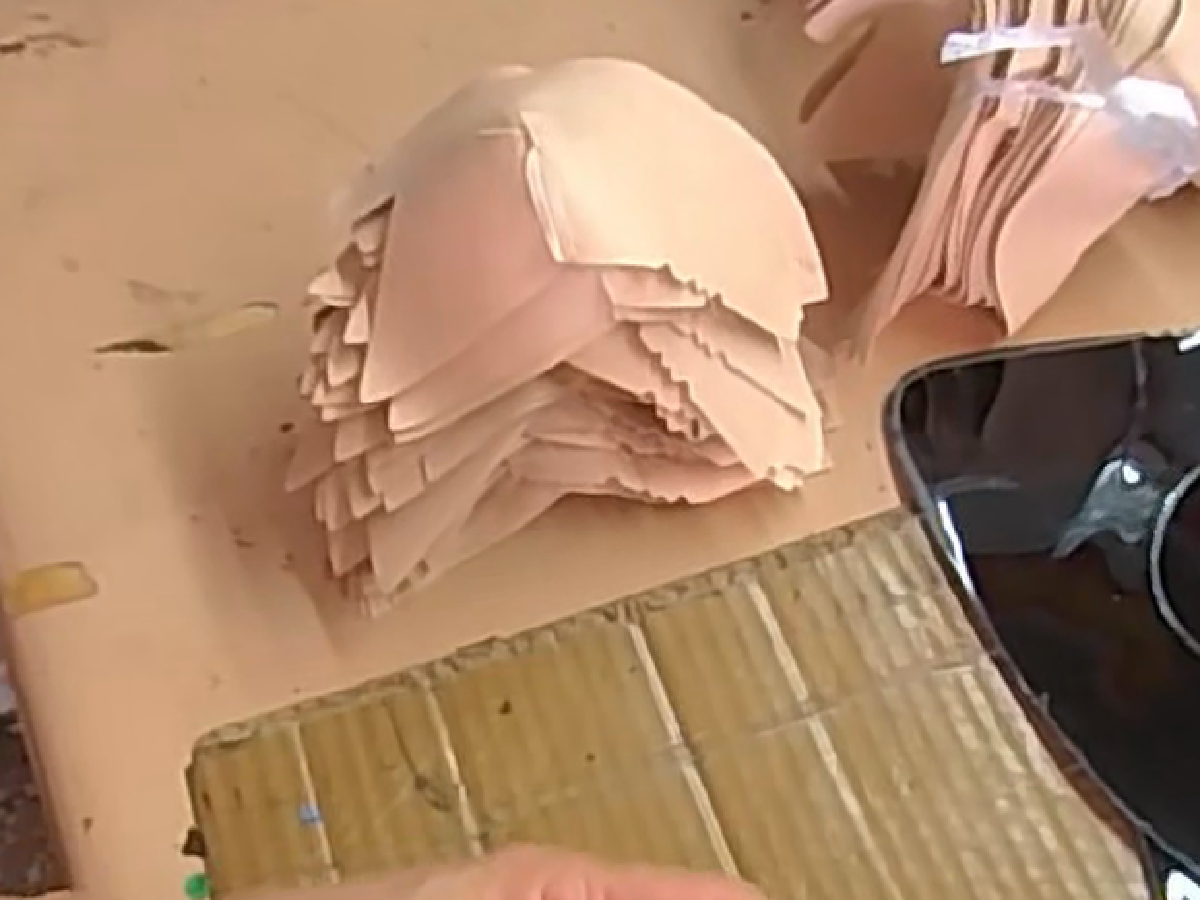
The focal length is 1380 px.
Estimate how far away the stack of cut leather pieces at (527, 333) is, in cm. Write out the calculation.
Edge pixels: (747, 130), (346, 594)
Real size ~ 17.4 cm
Size in the image = sqrt((747 - 346)**2 + (594 - 130)**2) = 613 px
Depth = focal length * real size / size in the image = 1380 * 17.4 / 613 = 39.2 cm
